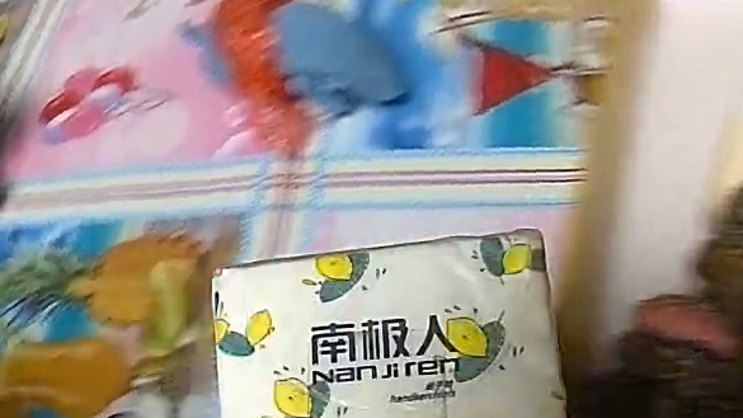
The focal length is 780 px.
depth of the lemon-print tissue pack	4 inches
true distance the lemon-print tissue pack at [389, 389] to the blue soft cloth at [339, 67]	6 inches
